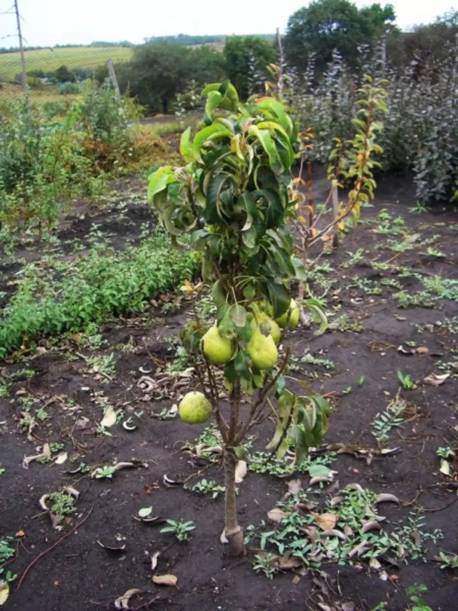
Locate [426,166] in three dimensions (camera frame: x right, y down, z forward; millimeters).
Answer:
(2536, -1786, 7082)

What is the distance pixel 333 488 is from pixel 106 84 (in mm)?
10049

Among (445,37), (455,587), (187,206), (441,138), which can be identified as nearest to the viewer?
(187,206)

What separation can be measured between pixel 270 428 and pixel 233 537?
928 mm

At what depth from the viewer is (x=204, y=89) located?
1603 millimetres

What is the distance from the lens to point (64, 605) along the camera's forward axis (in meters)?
2.21

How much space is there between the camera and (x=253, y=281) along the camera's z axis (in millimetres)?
1722

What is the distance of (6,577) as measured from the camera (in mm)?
2348

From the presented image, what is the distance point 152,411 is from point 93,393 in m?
0.47

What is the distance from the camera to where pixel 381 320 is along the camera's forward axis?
14.1ft

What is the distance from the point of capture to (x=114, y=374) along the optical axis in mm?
3783

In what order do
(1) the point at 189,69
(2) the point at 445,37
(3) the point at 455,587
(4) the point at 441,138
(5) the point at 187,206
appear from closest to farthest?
(5) the point at 187,206
(3) the point at 455,587
(4) the point at 441,138
(2) the point at 445,37
(1) the point at 189,69

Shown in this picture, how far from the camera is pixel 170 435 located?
3.16 metres

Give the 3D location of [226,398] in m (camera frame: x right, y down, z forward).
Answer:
(-0.01, 0.58, 3.42)

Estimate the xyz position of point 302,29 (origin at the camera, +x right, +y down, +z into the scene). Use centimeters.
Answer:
(158, -594, 1189)

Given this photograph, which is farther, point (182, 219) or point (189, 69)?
point (189, 69)

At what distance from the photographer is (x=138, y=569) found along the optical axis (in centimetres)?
234

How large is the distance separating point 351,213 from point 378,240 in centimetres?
79

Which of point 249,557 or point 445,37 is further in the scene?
point 445,37

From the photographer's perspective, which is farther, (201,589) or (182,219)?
(201,589)

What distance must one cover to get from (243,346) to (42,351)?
9.31 ft

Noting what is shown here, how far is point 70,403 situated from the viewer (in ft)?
11.5

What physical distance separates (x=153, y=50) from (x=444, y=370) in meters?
12.2
